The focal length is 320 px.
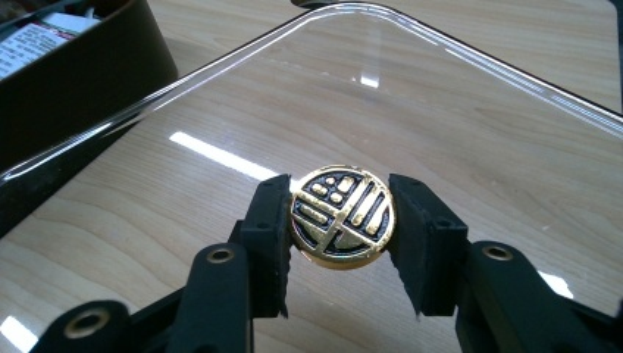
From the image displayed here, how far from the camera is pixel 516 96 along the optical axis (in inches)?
8.36

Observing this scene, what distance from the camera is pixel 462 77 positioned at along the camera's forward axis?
22.7cm

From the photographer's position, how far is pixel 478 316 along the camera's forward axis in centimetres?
6.5

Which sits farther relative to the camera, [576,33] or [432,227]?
[576,33]

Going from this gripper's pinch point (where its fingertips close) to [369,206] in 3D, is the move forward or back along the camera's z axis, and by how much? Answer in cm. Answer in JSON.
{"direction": "back", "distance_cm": 2.7}

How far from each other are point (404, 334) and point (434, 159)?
98 millimetres

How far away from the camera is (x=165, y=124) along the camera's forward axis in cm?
21.7

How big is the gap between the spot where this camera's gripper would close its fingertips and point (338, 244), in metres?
0.034

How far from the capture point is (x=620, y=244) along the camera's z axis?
149mm

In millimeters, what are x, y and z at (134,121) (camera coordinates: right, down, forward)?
(-120, -37, 216)

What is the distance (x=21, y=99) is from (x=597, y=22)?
0.397 meters

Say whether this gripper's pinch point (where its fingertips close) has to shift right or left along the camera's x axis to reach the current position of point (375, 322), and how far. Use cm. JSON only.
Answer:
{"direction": "right", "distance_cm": 1.8}

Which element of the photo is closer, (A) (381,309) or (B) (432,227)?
(B) (432,227)

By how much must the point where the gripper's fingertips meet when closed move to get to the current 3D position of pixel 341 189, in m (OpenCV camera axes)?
(0.000, -0.003, -0.025)

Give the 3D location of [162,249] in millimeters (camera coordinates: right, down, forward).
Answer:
(-75, 37, 161)

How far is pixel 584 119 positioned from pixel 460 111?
0.073 meters

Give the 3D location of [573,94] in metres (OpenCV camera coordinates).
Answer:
(0.174, -0.054, 0.210)

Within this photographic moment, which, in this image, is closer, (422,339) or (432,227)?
(432,227)

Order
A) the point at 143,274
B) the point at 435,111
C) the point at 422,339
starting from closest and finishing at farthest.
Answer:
the point at 422,339 < the point at 143,274 < the point at 435,111

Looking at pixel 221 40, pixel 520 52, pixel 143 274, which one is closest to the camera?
pixel 143 274

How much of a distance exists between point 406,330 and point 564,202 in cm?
10.9

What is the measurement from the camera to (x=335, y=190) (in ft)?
0.286

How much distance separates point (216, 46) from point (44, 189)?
0.165m

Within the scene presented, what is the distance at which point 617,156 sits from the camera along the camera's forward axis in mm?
178

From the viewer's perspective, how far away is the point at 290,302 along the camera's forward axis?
14.2 centimetres

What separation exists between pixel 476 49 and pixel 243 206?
206 millimetres

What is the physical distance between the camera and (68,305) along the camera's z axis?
14.7 centimetres
